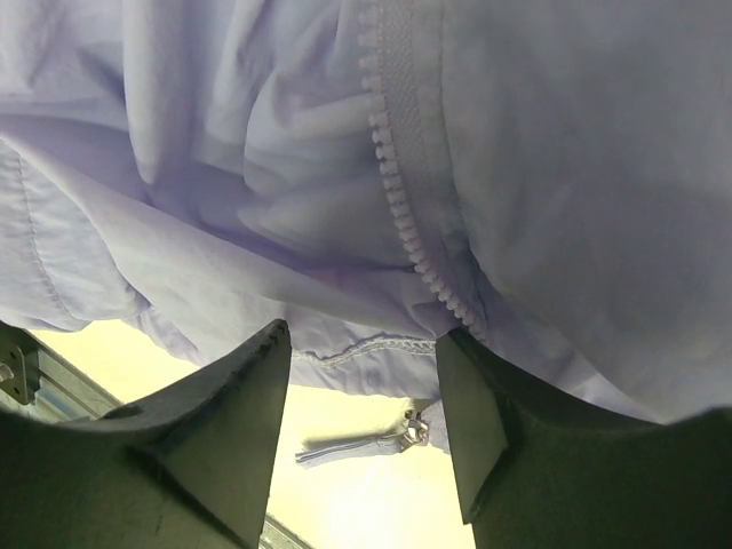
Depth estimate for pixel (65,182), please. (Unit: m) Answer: About 0.149 metres from the camera.
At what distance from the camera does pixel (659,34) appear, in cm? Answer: 8.8 centimetres, roughly.
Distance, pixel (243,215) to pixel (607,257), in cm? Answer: Roughly 10.8 centimetres.
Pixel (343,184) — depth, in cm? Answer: Roughly 12.9 centimetres from the viewpoint.
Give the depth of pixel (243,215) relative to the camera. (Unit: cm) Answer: The depth is 14.5 centimetres.
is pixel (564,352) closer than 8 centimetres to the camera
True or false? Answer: false
